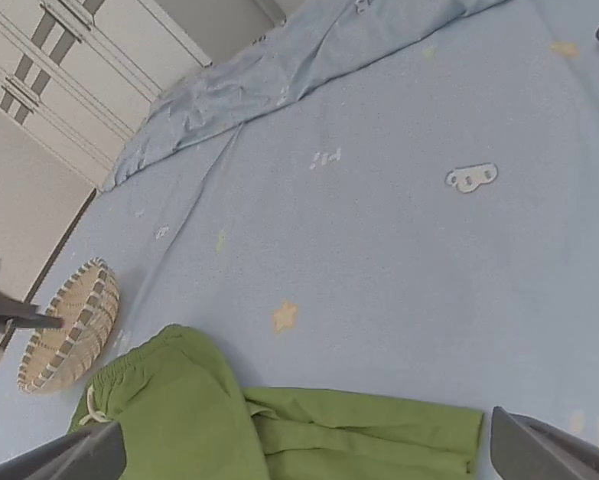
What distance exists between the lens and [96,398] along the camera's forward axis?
0.453 m

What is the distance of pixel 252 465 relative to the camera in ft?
0.936

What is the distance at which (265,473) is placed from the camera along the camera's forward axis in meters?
0.274

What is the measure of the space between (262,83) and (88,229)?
81.1 cm

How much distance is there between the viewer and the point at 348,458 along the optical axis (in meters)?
0.265

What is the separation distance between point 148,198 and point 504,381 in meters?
0.918

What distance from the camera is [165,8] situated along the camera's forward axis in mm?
1275

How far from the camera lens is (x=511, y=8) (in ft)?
1.581

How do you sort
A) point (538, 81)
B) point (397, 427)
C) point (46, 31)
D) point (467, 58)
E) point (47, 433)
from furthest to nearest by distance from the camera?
point (46, 31) → point (47, 433) → point (467, 58) → point (538, 81) → point (397, 427)

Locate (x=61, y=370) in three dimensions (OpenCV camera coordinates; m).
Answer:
(-0.375, 0.208, 0.552)

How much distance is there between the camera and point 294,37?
0.806m

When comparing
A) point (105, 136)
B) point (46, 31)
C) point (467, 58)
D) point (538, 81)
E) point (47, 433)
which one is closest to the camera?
point (538, 81)

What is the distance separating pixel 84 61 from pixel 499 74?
69.93 inches

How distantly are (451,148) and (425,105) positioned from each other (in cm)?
10.3

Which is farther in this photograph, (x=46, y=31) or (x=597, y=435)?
(x=46, y=31)

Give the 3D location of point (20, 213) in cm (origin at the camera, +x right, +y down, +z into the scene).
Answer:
(-201.4, -18.5, 249.0)

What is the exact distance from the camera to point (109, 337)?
632 millimetres

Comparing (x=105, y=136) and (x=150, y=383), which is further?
(x=105, y=136)

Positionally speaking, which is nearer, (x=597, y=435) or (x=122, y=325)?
(x=597, y=435)

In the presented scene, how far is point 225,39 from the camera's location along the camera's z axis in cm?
148.0

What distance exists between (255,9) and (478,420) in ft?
6.089

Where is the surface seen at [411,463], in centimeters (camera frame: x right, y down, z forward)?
(7.4, 14.6, 23.5)

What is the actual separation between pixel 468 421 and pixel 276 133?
58.4cm
